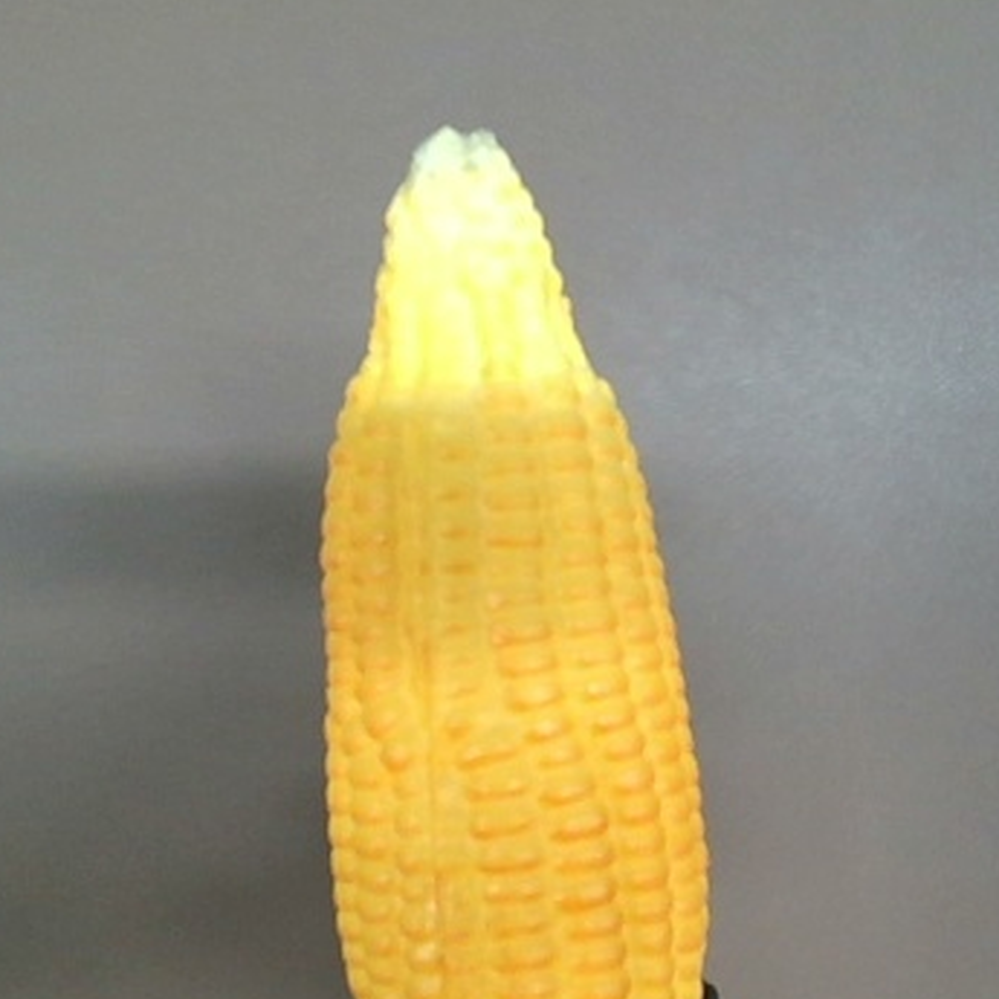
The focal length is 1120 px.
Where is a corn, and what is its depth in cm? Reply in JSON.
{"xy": [508, 731], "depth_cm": 12.3}
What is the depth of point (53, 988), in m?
0.32
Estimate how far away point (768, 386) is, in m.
0.29
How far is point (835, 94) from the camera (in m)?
0.28
